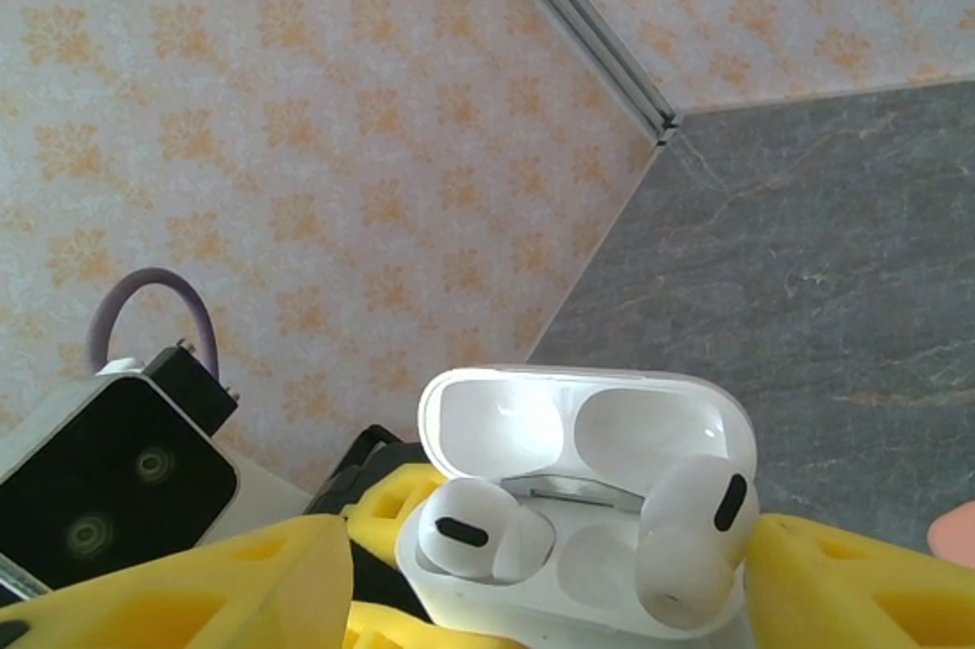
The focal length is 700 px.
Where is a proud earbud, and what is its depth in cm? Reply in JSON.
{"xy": [690, 530], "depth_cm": 9.6}
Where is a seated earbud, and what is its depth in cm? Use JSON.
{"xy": [476, 533], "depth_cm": 11.2}
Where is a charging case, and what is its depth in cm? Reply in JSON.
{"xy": [573, 617], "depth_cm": 10.6}
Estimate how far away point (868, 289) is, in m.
0.54
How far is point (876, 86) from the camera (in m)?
0.70
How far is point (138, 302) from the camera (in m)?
0.64
